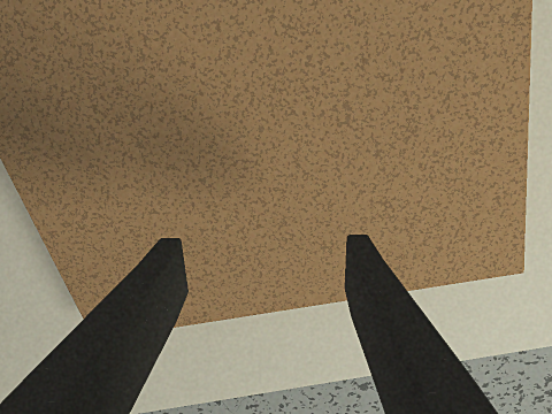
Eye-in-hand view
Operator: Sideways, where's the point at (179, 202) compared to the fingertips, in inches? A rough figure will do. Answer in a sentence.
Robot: The off-center distance of the point at (179, 202) from the gripper centerline is 2 in left.
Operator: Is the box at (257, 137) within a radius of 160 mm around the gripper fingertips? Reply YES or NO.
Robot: YES
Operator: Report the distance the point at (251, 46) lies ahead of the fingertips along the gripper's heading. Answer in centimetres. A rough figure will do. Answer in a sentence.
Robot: The forward distance from the fingertips along the approach axis to the point at (251, 46) is 6 cm.
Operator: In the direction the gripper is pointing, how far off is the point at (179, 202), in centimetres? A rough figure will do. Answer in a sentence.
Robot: Depth-wise, along the approach, the point at (179, 202) lies in front of the fingers by 7 cm.
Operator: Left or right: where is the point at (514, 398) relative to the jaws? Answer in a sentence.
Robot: To center on the point at (514, 398), the arm must translate right.
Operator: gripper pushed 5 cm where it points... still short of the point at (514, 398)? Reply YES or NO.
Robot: YES
